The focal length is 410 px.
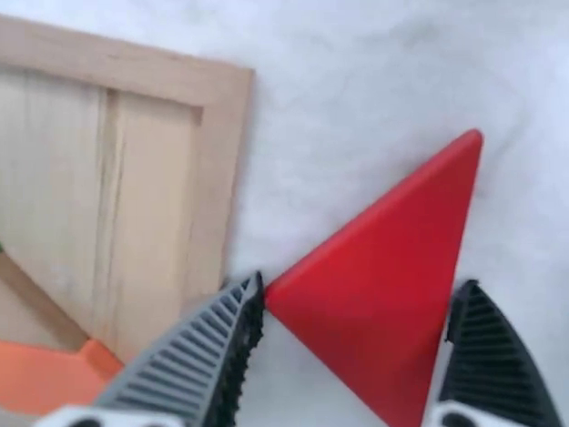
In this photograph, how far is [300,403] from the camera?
0.418ft

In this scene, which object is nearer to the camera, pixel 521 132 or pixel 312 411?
pixel 521 132

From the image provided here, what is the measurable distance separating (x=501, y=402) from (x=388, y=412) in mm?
49

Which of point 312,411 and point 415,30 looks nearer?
point 415,30

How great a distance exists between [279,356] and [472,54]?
3.69 inches

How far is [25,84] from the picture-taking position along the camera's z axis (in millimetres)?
97

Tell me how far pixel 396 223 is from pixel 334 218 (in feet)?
0.051

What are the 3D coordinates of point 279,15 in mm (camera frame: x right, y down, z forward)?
(-1, -43, 91)

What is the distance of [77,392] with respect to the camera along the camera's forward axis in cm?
12.3

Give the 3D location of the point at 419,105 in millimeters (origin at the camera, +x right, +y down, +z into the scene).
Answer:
(31, -25, 96)

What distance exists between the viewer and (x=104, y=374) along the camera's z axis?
121mm

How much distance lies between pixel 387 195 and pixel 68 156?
0.079 m

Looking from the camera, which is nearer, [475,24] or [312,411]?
[475,24]

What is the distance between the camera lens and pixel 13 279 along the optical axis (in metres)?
0.113

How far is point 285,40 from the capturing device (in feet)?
0.303

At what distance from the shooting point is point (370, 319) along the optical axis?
0.111 meters

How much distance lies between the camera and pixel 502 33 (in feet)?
0.295
